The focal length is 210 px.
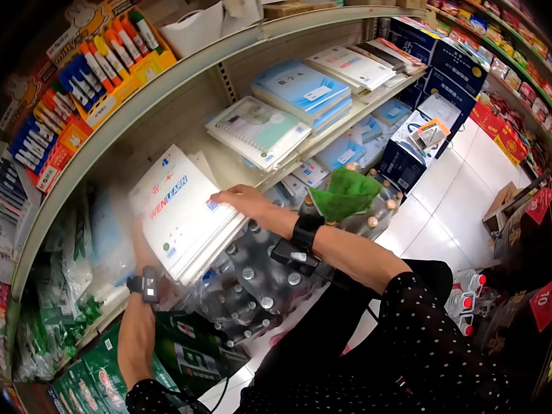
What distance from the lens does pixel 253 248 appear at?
20.00 inches

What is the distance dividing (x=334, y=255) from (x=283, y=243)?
3.08 inches

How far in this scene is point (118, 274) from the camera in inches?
14.85

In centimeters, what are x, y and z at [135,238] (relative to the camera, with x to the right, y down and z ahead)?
(-30.2, 6.6, 38.3)

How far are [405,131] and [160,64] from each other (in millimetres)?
780

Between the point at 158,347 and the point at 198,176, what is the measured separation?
0.413 m

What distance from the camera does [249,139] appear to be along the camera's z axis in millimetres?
529

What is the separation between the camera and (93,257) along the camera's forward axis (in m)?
0.357

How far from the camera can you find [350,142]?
84.2 centimetres

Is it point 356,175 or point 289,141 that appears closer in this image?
point 356,175

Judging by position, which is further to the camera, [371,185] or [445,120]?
[445,120]

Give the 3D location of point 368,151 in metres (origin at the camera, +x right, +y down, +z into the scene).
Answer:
(0.421, -0.251, 0.879)

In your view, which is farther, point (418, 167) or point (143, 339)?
point (418, 167)

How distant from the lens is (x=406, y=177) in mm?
696

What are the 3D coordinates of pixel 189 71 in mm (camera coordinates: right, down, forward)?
(-129, -204, 252)

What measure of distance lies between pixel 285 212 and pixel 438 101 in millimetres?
1011

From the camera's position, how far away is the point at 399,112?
921mm

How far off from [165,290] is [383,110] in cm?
129.0

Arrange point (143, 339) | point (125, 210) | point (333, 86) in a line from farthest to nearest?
point (333, 86) → point (125, 210) → point (143, 339)

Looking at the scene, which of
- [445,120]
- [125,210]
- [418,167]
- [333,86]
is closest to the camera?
[125,210]

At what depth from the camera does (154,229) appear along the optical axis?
0.376 meters

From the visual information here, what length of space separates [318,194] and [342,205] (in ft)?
0.221

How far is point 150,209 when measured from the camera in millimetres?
401
